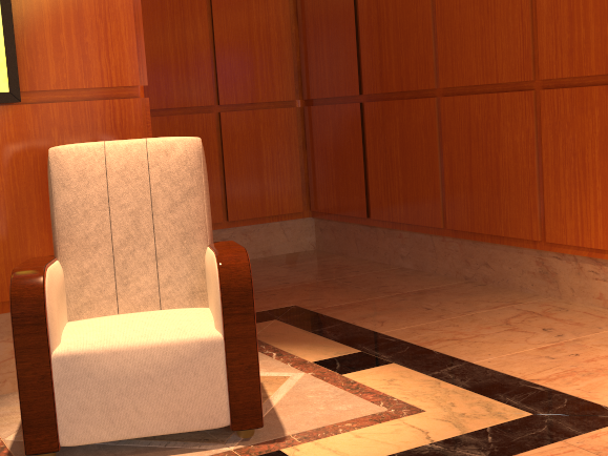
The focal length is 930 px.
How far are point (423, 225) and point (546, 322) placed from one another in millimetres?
1425

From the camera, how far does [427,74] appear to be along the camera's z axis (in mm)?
5307

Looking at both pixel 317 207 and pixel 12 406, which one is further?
pixel 317 207

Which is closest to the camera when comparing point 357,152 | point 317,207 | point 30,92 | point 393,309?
point 30,92

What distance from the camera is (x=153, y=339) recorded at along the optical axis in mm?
2887

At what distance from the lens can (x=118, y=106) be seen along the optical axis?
3753mm

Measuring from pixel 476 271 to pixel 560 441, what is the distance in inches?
97.8

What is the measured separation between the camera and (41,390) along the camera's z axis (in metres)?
2.82

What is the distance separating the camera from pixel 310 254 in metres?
6.60

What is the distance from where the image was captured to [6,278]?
11.8 feet

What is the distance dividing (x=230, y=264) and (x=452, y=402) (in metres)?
0.92

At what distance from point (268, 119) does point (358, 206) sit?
3.09ft

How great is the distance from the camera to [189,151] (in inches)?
130

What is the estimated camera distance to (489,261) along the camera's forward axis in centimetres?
511

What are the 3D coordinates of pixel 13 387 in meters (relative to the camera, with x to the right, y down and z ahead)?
(-1.15, 0.63, 3.68)

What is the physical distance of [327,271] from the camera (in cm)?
589

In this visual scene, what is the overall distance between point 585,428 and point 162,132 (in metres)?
3.93

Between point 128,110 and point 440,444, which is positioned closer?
point 440,444

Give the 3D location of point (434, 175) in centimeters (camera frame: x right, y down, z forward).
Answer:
(75, -30, 537)

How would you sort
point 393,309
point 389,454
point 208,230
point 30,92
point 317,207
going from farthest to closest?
point 317,207 > point 393,309 > point 30,92 > point 208,230 > point 389,454

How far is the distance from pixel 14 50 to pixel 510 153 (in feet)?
8.30

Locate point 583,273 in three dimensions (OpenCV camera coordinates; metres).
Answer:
(1.35, 0.22, 4.50)

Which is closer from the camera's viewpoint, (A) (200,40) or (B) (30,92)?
(B) (30,92)
